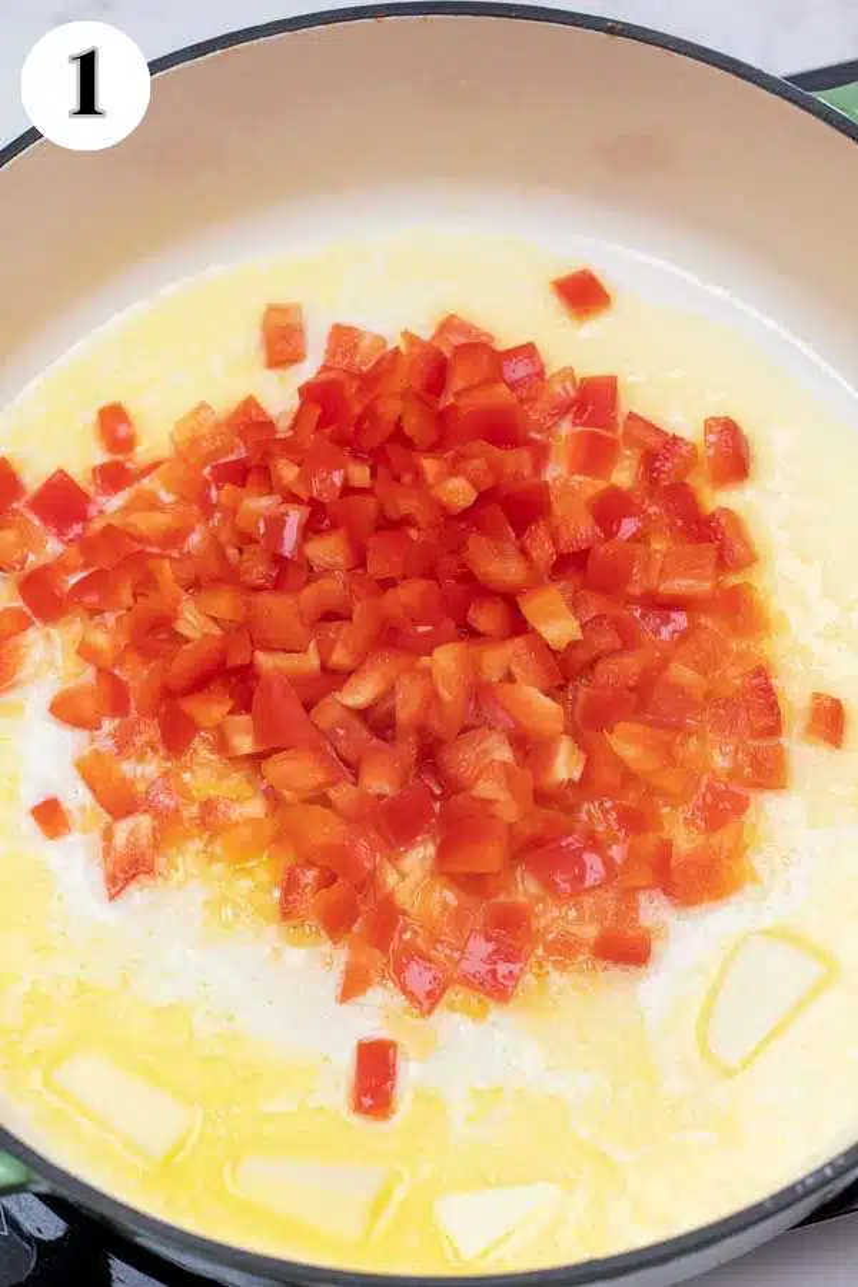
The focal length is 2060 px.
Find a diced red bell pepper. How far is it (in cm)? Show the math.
Location: (568, 867)
Opposite edges: (525, 863), (612, 871)
Apparent size = sqrt((612 - 525)^2 + (871 - 863)^2) = 87 px
Real size: about 1.8 cm
Depth = focal length * real size / apparent size = 2060 * 1.8 / 87 = 42.6 cm
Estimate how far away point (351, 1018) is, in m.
0.410
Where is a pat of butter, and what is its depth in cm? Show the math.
Location: (316, 1193)
Opposite edges: (229, 1177), (385, 1204)
Apparent size = sqrt((385 - 229)^2 + (1204 - 1177)^2) = 158 px
Real size: about 3.0 cm
Depth = focal length * real size / apparent size = 2060 * 3.0 / 158 = 39.1 cm
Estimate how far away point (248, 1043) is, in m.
0.410
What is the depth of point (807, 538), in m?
0.457
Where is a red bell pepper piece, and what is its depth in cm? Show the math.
Location: (375, 1078)
Opposite edges: (373, 1118), (378, 1037)
Apparent size = sqrt((378 - 373)^2 + (1118 - 1037)^2) = 81 px
Real size: about 1.6 cm
Depth = focal length * real size / apparent size = 2060 * 1.6 / 81 = 40.7 cm
